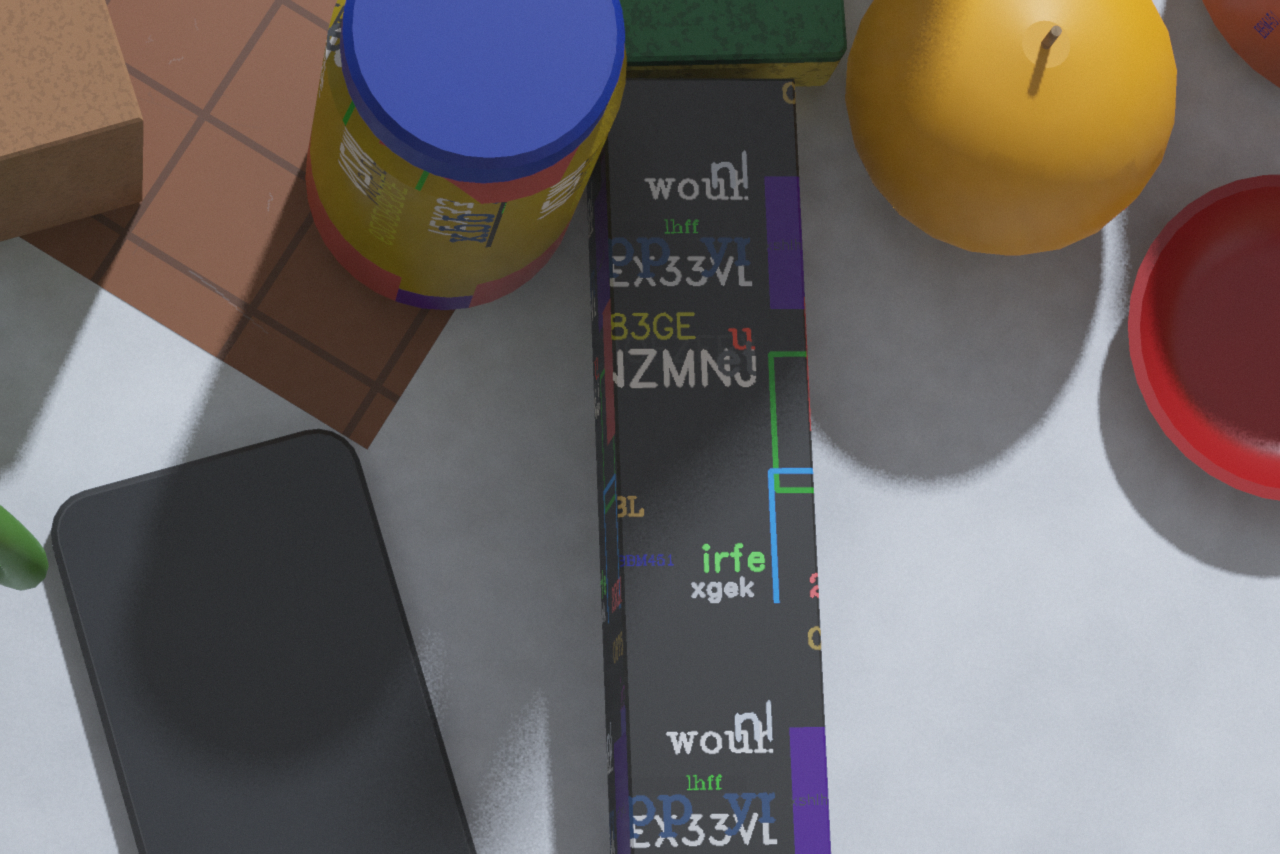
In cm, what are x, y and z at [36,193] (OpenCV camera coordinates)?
(-14.0, -5.4, 88.5)

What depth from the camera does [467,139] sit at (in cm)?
80.8

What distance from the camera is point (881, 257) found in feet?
3.098

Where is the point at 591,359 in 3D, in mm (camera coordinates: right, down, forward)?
(-12, -16, 929)

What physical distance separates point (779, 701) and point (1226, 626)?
126 mm

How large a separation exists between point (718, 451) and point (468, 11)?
13.2 cm

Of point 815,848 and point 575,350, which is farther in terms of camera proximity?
point 575,350

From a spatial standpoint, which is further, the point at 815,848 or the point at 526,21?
the point at 815,848

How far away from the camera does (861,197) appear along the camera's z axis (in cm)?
94.7

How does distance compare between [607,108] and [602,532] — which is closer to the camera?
[607,108]

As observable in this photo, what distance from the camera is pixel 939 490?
0.934m

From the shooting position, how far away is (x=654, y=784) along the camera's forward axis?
87.1cm

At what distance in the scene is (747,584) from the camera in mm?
883

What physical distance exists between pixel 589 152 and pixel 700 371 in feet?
0.265

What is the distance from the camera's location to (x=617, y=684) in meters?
0.887

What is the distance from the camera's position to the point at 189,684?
0.892 meters

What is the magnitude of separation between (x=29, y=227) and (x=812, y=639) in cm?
21.1

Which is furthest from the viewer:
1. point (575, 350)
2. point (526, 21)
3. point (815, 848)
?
point (575, 350)

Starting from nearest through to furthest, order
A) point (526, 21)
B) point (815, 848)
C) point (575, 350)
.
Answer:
point (526, 21)
point (815, 848)
point (575, 350)

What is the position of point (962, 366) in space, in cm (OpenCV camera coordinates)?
(7.9, -1.5, 94.1)

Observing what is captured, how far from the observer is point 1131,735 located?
92.7cm

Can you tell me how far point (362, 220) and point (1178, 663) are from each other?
0.229m

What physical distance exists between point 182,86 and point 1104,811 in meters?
0.284
